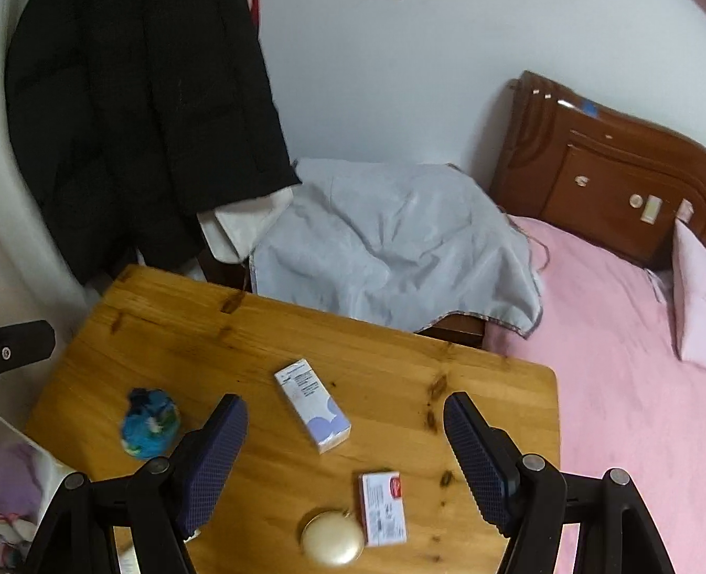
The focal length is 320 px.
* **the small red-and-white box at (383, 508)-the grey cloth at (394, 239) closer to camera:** small red-and-white box
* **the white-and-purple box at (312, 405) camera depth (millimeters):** 280
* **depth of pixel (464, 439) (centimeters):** 8.9
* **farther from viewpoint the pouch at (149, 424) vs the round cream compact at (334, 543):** pouch
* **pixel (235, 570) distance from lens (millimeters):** 190
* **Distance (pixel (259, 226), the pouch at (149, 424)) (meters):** 0.402
